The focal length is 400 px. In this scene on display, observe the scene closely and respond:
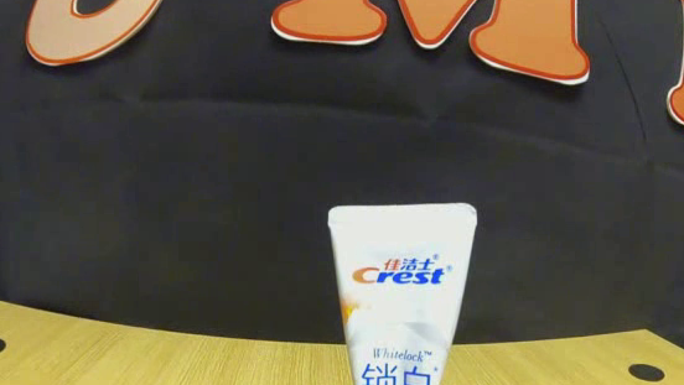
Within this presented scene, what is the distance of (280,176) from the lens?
44.0 cm

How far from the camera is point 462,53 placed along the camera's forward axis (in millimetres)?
412

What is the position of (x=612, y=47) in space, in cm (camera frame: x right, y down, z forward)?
(34.7, -23.7, 40.8)

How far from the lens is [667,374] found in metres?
0.363

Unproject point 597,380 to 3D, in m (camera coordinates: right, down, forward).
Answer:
(0.324, 0.268, 0.375)

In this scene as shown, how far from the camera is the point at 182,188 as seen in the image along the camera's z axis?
1.450ft

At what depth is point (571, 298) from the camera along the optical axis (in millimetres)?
468

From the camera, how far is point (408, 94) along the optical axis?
423mm

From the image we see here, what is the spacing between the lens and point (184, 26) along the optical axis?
410mm

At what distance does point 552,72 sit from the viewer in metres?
0.409

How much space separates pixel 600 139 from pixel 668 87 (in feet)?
0.563

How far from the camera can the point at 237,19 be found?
1.341 feet

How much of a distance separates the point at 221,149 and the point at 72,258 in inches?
11.12

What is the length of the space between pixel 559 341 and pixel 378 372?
21.08 inches

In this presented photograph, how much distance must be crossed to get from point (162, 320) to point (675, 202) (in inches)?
30.12

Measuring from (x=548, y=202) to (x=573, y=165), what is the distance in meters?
0.064

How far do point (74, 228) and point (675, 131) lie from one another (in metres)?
0.857

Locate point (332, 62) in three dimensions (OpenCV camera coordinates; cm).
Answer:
(-1.4, -16.3, 41.7)
